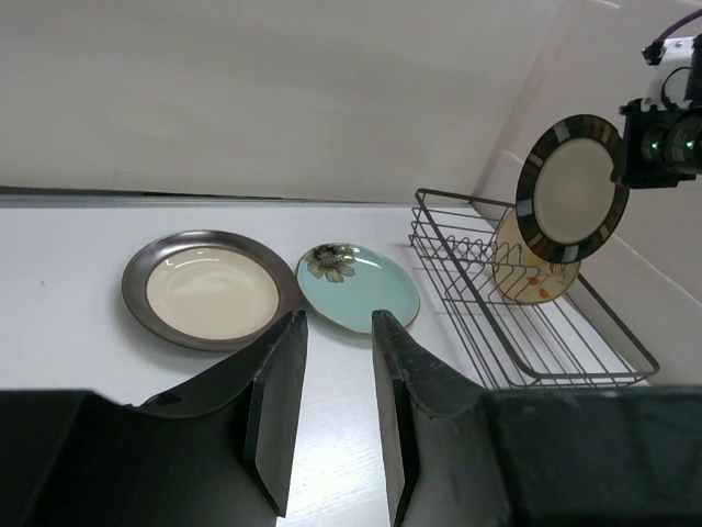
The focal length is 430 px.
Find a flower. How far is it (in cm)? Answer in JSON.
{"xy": [327, 260], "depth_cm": 69.7}
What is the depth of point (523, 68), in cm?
90.4
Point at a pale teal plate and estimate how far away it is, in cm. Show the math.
Pixel: (347, 280)
Opposite edges: (299, 261), (416, 316)
Size in pixels = √((416 - 299)² + (316 - 261)²) = 129 px
True size ≈ 19.6 cm
Distance = focal length × true size / size in pixels = 430 × 19.6 / 129 = 65.3 cm
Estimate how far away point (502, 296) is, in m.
0.803
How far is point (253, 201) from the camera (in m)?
0.798
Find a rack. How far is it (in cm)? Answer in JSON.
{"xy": [546, 345], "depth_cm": 73.7}
